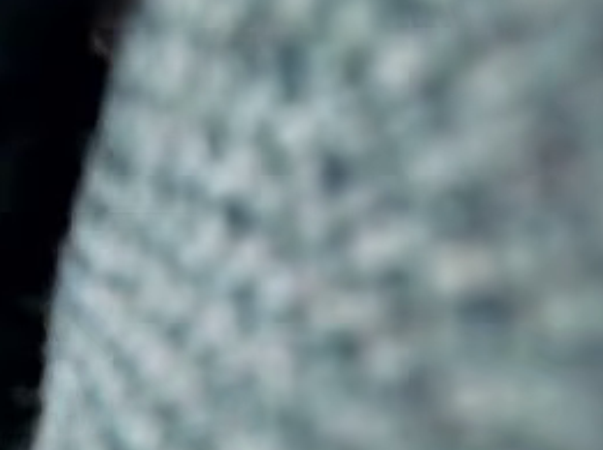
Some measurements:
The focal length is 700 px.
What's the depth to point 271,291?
2.9 inches
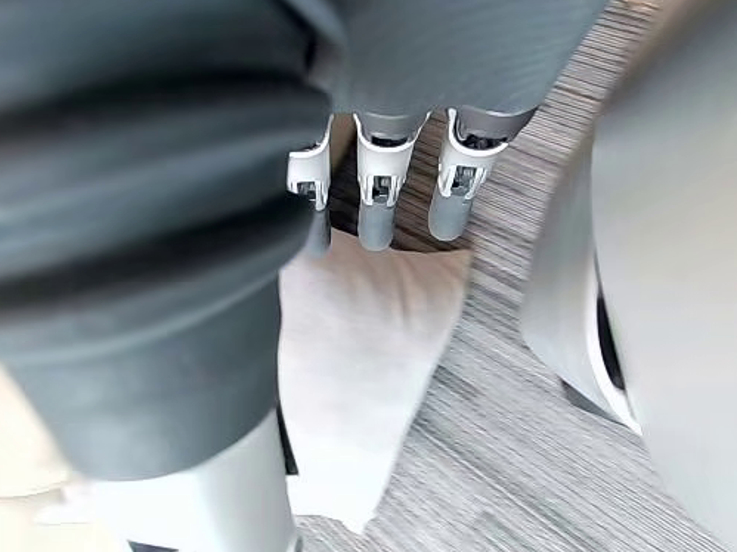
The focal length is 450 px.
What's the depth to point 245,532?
2.7 inches
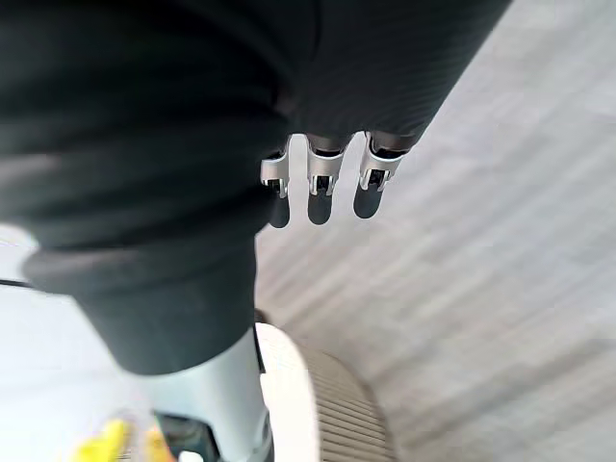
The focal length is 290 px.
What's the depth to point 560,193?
21.9 inches
